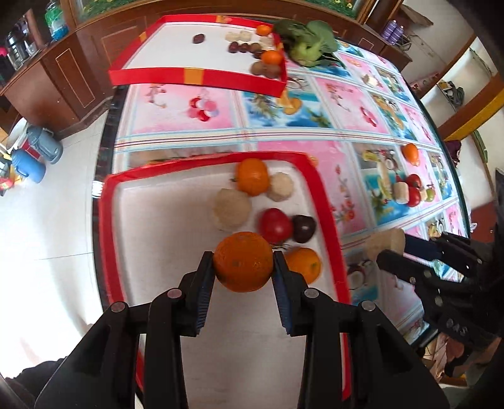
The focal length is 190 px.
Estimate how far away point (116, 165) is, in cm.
17.5
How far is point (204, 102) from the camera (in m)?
0.226
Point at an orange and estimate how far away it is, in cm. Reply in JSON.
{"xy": [244, 256], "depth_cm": 10.1}
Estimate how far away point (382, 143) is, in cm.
25.9
